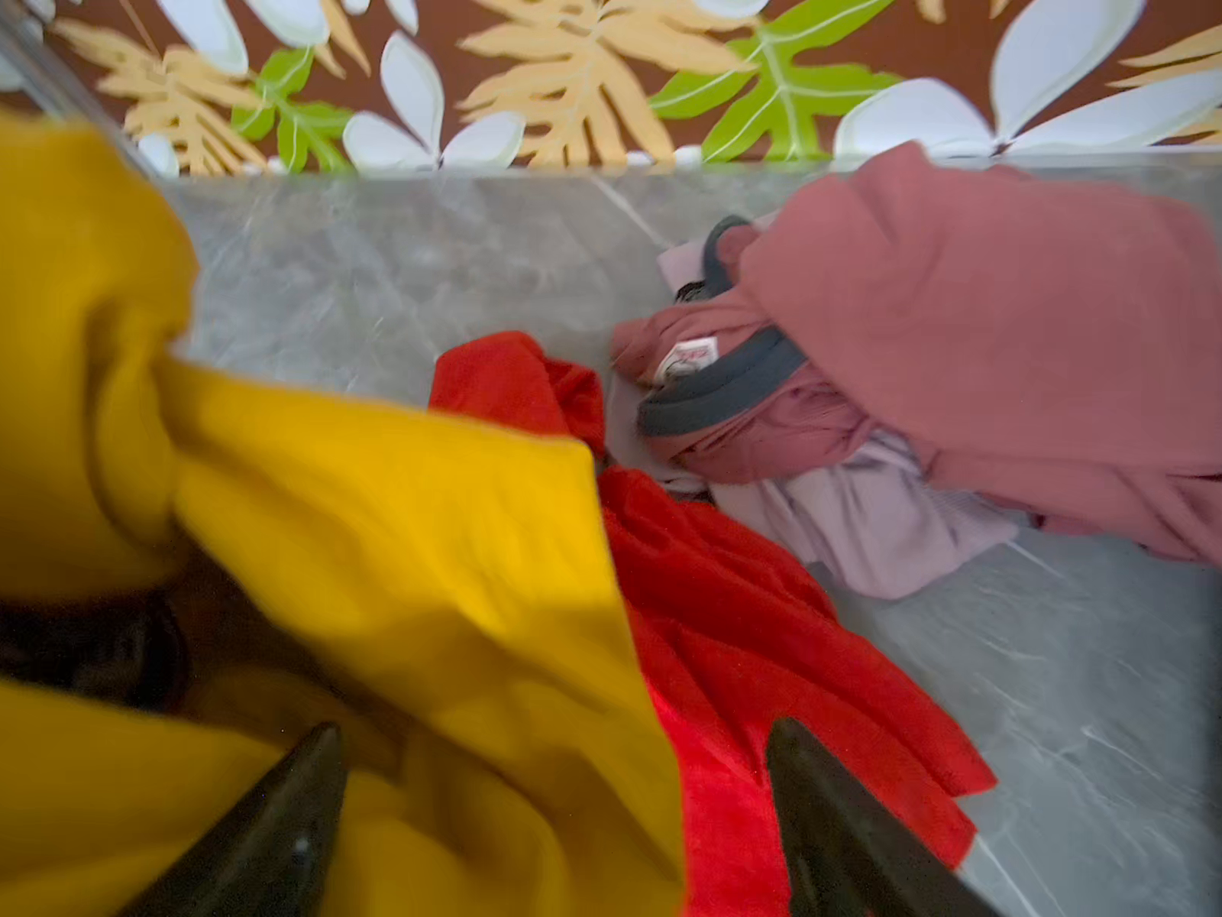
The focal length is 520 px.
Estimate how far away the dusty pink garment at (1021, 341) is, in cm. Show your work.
Physical size ≈ 15.6 cm
Edges: (985, 493), (1061, 182)
Size in the image = √((1061 - 985)² + (493 - 182)²) = 320 px
Distance = focal length · physical size / size in the image = 520 · 15.6 / 320 = 25.4 cm
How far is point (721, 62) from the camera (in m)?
0.406
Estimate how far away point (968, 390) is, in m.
0.244
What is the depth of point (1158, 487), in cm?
22.3
